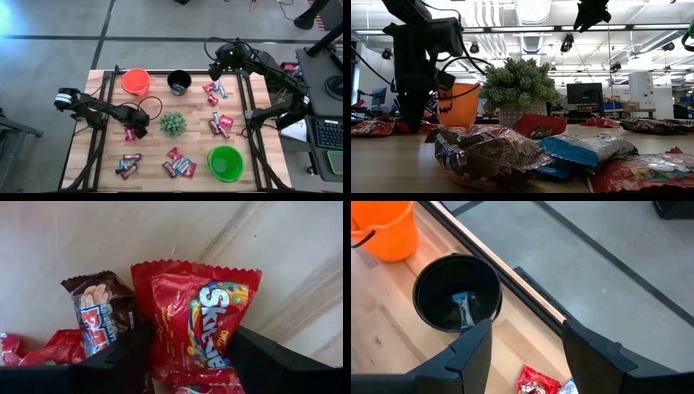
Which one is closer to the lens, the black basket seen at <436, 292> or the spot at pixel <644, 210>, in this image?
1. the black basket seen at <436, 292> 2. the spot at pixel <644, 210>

1

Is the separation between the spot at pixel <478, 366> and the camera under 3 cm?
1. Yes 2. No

2

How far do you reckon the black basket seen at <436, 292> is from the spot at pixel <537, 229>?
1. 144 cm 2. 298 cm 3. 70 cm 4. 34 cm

1

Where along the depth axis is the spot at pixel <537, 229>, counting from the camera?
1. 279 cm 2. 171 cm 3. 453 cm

2

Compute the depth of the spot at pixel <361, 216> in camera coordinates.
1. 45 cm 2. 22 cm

1

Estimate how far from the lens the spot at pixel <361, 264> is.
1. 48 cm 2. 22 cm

1

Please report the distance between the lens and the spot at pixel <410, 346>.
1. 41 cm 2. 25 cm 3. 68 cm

1

